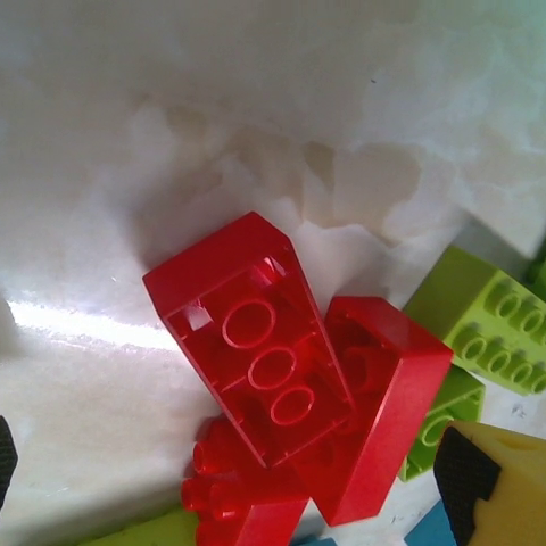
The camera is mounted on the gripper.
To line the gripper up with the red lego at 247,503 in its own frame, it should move 0.3 inches right and 1.3 inches down.
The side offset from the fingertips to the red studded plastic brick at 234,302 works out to 0.1 inches right.
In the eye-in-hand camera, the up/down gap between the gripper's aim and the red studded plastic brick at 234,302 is 0.9 inches up.
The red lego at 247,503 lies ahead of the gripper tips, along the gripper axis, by 0.4 inches.
